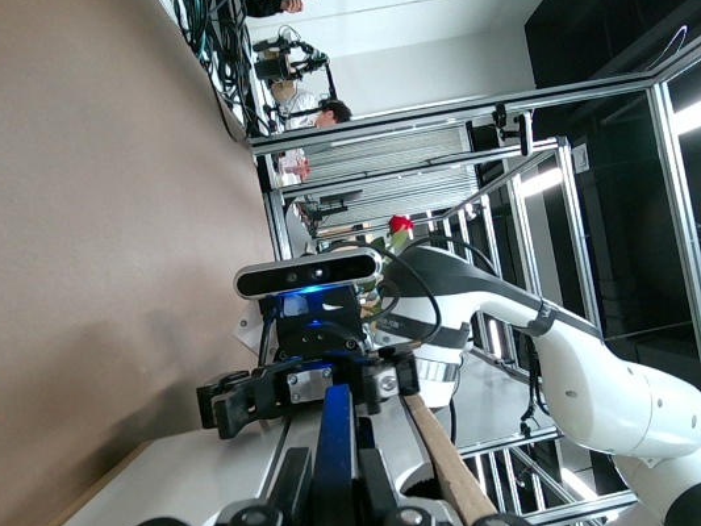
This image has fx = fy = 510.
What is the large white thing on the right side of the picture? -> A robot arm
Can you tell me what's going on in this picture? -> A white robot arm and a black gripper with a camera on it are in a workspace framed by metal rails, with a person in the background.
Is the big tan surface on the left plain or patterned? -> Plain, with soft shadows
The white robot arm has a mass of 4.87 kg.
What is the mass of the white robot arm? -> 4.87 kg
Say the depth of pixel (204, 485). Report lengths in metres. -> In this image, the depth of pixel (204, 485) is roughly 0.26 m.
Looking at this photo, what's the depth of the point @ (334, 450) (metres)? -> The image puts the point @ (334, 450) at a depth of 0.16 m.
